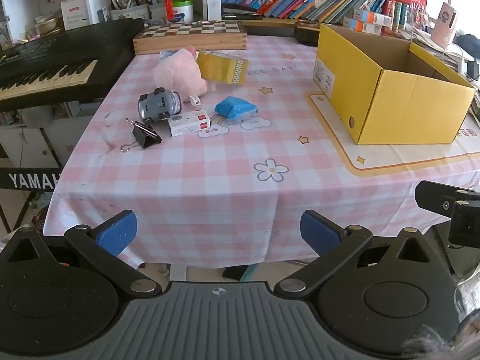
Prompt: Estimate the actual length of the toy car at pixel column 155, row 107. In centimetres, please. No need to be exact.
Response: End to end, the toy car at pixel column 155, row 107 spans about 6 centimetres.

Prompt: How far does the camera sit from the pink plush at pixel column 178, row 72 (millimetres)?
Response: From where the picture was taken, the pink plush at pixel column 178, row 72 is about 357 millimetres away.

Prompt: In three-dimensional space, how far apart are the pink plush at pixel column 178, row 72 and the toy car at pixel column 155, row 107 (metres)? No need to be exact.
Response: In the real scene, the pink plush at pixel column 178, row 72 and the toy car at pixel column 155, row 107 are separated by 0.07 metres, point to point.

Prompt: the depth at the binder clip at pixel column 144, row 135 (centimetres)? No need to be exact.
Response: The binder clip at pixel column 144, row 135 lies at roughly 32 centimetres from the camera.

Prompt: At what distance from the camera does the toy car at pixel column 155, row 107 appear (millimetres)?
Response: The distance from the camera to the toy car at pixel column 155, row 107 is 330 millimetres.

